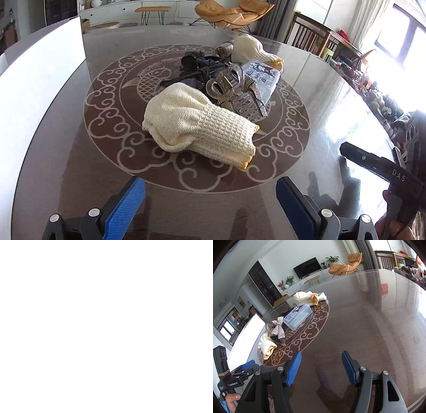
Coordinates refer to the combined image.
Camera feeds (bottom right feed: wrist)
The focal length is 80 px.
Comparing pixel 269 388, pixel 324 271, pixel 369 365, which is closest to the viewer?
pixel 369 365

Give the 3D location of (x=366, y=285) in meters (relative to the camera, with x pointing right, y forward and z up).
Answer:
(0.178, 0.247, 0.179)

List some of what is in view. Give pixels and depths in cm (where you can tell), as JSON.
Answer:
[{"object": "clear plastic lidded box", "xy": [298, 316]}, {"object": "dark glossy patterned table", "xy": [366, 322], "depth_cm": 15.0}, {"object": "sparkly silver bow clip", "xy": [279, 326], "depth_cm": 21.9}]

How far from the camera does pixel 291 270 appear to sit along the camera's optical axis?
7.115 ft

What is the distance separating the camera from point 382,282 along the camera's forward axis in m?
0.221

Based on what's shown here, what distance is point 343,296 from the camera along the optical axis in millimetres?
251

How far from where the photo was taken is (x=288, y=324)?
22.5cm

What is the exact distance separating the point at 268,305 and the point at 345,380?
504.1 cm

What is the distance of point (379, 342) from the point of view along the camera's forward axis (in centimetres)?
11.2

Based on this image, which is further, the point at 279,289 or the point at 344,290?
the point at 279,289

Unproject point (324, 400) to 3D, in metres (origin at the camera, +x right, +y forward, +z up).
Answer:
(0.005, 0.091, -0.104)

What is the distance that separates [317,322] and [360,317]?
0.111 meters

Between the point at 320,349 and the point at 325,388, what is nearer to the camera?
the point at 325,388

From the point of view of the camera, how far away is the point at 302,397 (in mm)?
104

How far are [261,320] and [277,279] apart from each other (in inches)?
119.11

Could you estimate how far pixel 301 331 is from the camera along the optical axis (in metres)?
0.219

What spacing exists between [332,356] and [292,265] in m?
3.174

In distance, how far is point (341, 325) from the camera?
0.174 meters
